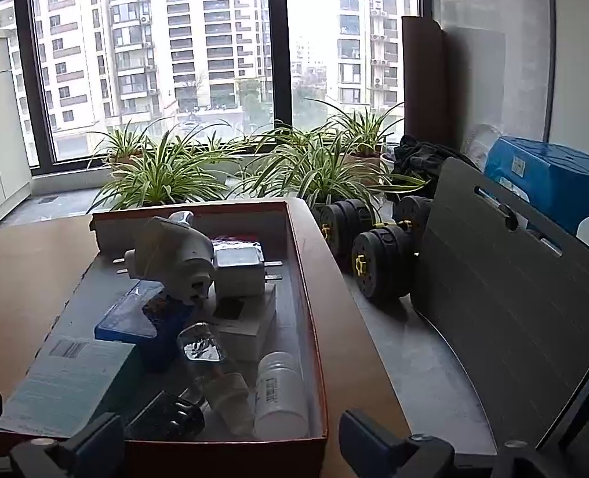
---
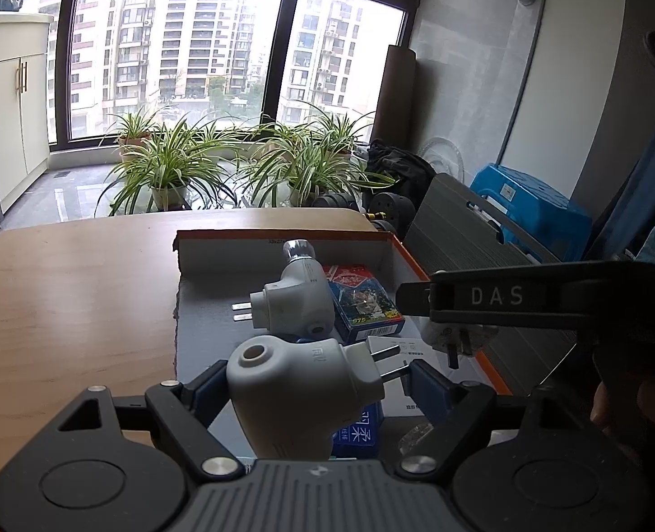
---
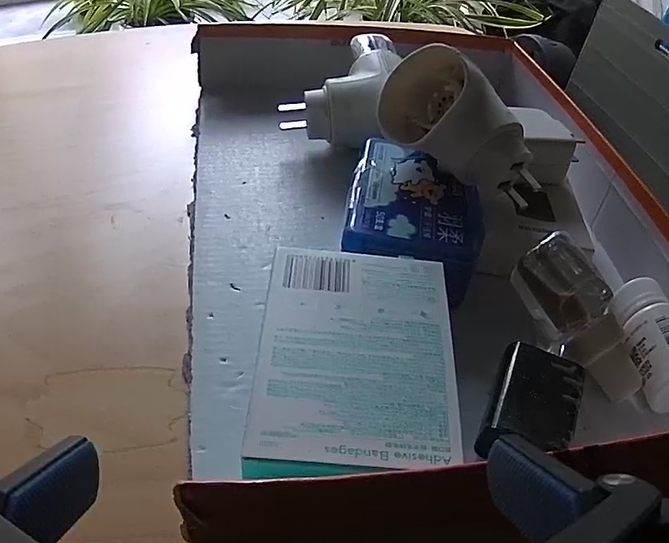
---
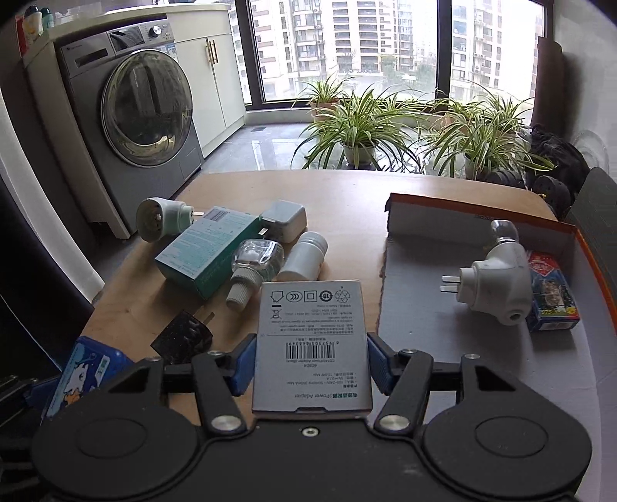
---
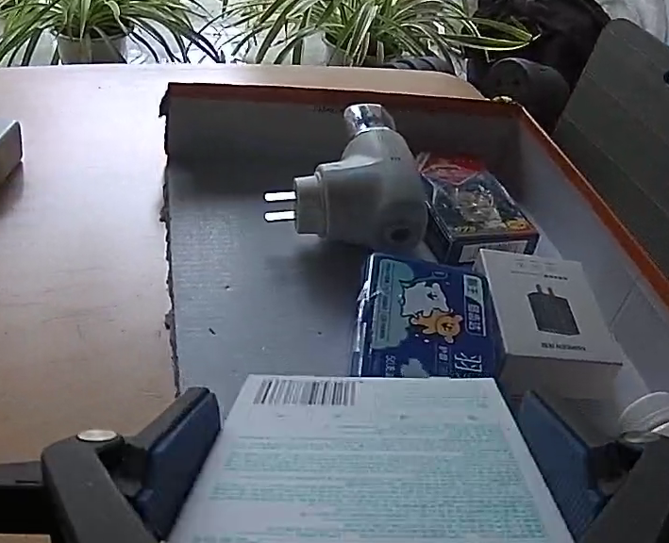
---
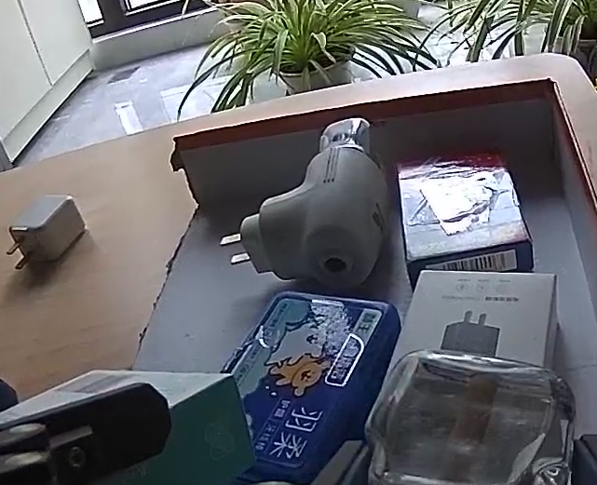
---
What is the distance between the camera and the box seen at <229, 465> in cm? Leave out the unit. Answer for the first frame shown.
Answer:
19.3
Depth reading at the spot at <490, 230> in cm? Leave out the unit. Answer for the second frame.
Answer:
71.0
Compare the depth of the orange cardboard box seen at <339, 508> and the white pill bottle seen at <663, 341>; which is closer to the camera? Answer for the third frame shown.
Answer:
orange cardboard box
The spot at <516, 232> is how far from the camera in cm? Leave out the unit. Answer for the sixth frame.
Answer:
29.6
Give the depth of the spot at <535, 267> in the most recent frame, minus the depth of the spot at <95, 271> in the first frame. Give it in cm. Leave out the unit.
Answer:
-12.6
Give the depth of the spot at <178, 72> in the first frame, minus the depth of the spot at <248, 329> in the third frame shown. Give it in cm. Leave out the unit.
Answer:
160.3
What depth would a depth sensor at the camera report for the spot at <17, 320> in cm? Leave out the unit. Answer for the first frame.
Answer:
34.7
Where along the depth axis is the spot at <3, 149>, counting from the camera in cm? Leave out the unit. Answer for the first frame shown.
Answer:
157.5
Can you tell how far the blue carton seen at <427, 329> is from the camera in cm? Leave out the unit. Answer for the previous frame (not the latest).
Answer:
27.7
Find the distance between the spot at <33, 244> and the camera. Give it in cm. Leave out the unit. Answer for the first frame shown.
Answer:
50.7
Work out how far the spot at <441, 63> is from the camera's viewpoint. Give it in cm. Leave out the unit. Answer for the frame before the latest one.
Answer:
112.9
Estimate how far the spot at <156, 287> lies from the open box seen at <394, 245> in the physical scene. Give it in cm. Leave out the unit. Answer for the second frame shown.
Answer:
24.3
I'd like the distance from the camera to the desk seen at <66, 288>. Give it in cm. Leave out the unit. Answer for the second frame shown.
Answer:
26.1
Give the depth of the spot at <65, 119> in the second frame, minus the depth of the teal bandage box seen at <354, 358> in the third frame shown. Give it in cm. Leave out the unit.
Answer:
107.1
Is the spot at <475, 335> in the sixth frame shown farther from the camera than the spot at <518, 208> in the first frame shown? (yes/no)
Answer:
no
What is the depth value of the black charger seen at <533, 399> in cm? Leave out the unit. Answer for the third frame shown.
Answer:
20.6
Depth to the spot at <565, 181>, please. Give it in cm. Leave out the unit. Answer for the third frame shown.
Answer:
30.5
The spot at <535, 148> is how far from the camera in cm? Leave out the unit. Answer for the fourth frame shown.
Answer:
88.0
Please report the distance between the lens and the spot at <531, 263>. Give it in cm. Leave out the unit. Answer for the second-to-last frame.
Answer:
33.3
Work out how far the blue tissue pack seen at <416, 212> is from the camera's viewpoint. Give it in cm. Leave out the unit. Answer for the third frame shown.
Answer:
25.9
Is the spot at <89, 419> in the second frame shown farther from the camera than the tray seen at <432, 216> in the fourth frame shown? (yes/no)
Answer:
no
